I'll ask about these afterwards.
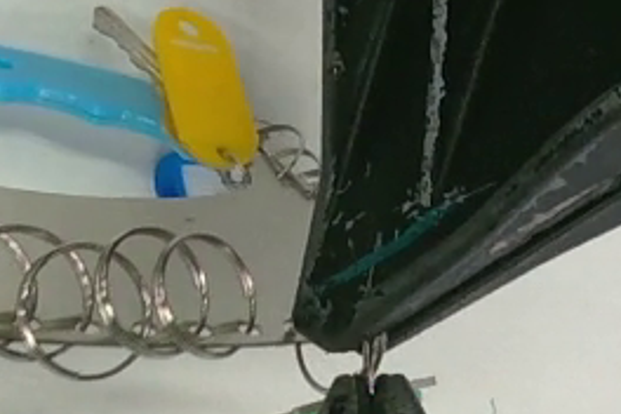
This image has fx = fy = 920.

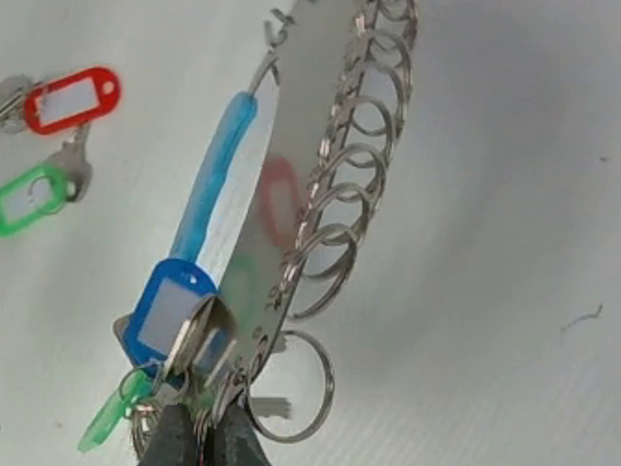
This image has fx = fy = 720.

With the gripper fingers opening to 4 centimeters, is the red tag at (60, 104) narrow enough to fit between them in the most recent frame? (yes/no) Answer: Yes
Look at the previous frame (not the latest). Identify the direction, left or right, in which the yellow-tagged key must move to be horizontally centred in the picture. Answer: Right
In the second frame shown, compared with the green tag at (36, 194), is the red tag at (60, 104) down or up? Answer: Up
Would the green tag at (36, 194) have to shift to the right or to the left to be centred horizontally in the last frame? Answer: Right
